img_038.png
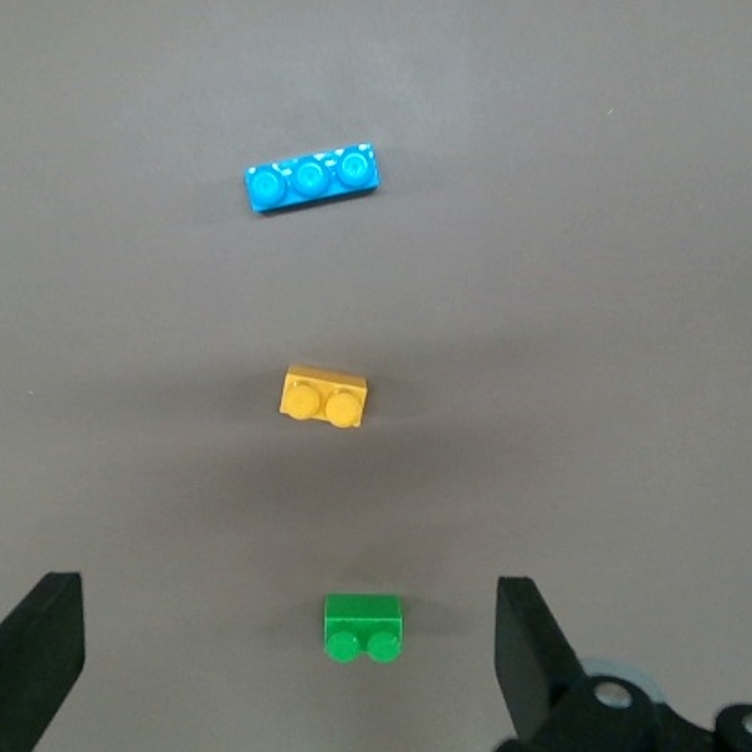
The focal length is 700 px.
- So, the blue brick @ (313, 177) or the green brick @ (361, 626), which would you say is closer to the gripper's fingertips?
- The blue brick.
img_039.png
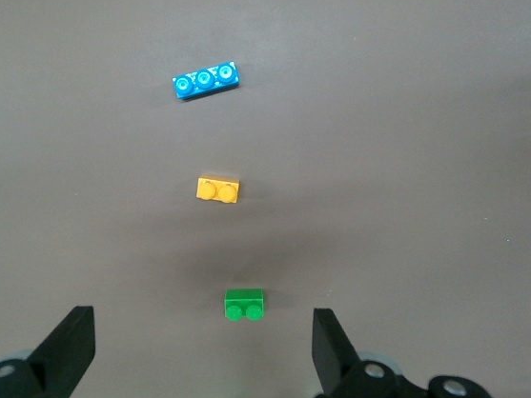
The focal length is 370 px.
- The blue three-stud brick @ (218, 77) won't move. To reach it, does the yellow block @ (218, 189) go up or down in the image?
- Up.
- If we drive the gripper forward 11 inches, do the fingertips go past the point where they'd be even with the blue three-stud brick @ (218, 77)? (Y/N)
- N.
